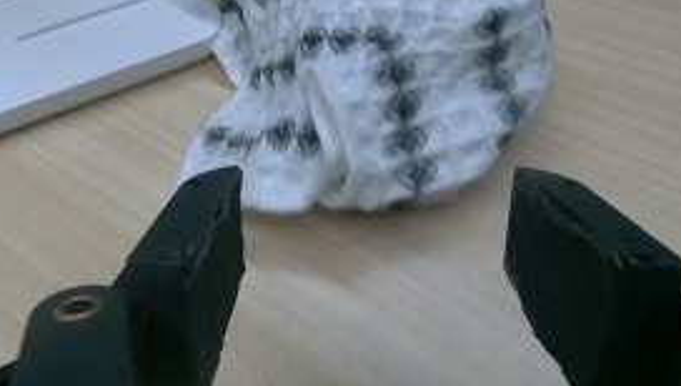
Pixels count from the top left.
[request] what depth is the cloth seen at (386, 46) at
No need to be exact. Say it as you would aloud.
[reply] One hundred sixty-two millimetres.
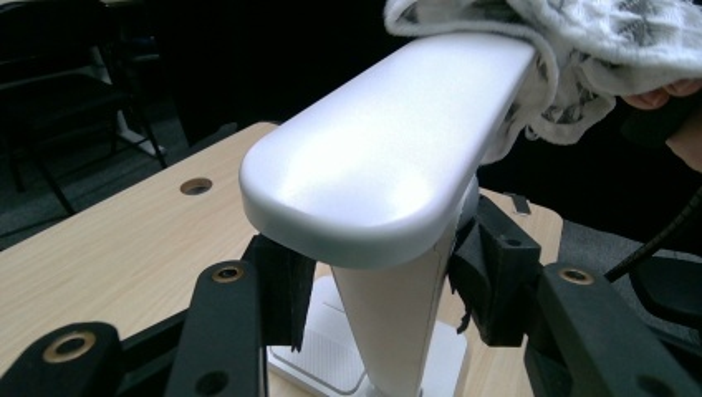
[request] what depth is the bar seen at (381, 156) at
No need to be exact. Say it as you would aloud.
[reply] Seventy-five millimetres.
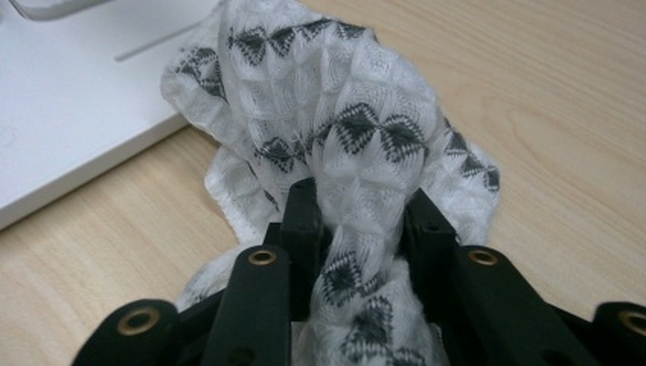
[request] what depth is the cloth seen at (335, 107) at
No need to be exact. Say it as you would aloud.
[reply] Eighty millimetres.
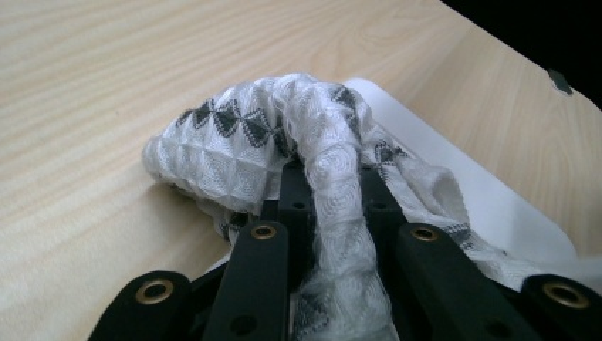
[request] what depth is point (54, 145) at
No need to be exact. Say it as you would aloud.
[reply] One hundred twenty-eight millimetres.
